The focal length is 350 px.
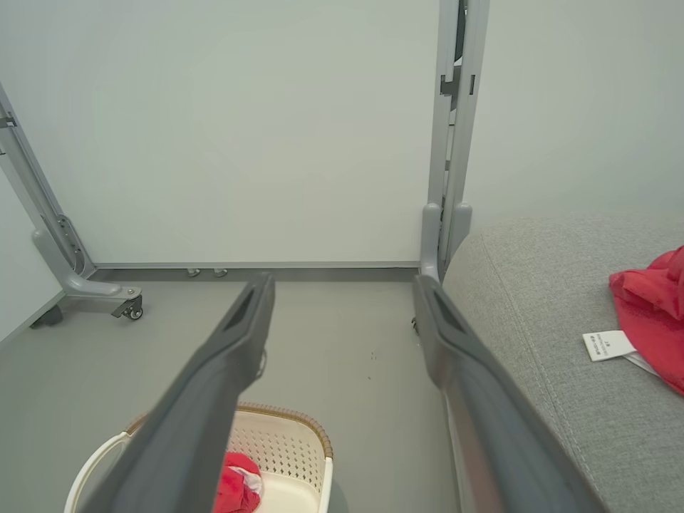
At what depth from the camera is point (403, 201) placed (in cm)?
81.5

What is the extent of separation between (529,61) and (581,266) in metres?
0.46

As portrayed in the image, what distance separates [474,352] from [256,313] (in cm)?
5.4

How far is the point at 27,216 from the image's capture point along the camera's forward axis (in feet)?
2.52

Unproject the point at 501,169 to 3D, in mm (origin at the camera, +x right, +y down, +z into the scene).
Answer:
(341, -186, 753)

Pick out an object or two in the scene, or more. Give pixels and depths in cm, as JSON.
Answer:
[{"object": "basket", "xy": [303, 434], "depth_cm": 47.4}]

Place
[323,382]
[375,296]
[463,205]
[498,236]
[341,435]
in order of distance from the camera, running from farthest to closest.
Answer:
[375,296]
[463,205]
[323,382]
[341,435]
[498,236]

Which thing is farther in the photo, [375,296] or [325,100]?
[375,296]

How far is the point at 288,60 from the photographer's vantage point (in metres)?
0.67

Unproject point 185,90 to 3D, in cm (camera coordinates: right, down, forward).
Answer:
(-32.9, -35.0, 71.7)

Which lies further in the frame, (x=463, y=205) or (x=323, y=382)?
(x=463, y=205)

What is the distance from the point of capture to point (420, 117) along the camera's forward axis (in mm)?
714

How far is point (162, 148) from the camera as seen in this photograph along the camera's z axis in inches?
30.99

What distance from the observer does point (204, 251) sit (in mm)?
935

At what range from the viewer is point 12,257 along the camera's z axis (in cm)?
74.1

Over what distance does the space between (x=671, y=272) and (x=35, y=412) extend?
1.02 metres

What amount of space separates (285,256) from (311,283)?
109 mm

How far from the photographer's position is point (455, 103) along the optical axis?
2.299 feet
